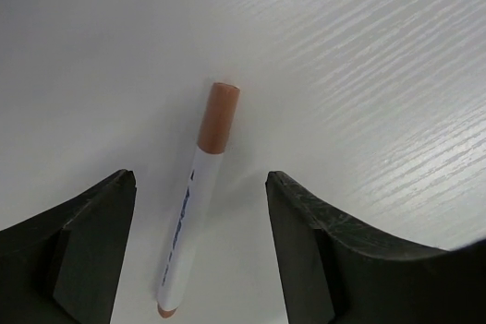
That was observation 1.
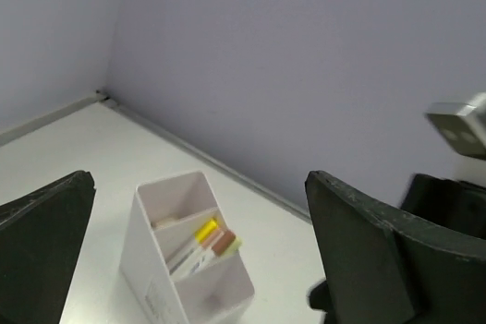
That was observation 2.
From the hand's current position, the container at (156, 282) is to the left.
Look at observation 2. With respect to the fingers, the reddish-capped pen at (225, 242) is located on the right.
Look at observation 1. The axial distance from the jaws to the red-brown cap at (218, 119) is 2.4 cm.
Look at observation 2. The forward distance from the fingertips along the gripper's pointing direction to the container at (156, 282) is 3.9 cm.
